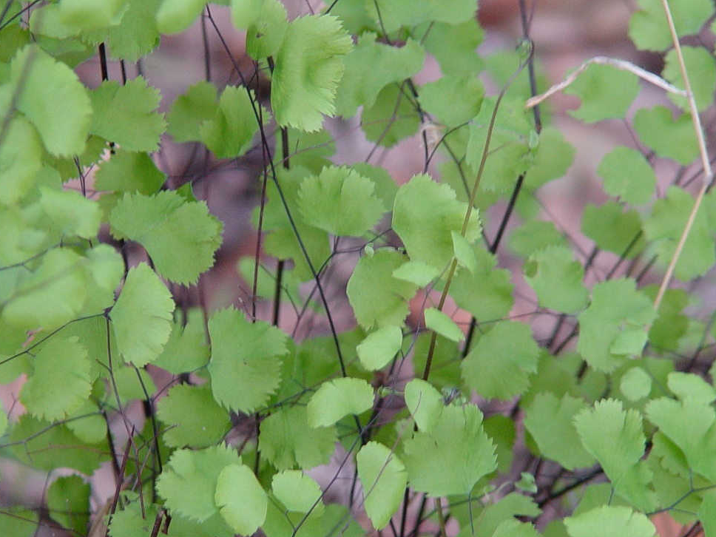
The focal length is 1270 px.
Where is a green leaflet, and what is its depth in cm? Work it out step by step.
Pixel: (308, 71)
Edge pixels: (294, 128), (323, 15)
Size in the image = sqrt((323 - 294)**2 + (128 - 15)**2) = 117 px
True size ~ 1.3 cm
Depth = focal length * true size / size in the image = 1270 * 1.3 / 117 = 14.1 cm
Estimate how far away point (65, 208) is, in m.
0.127
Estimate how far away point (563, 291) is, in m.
0.169
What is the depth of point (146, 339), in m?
0.140
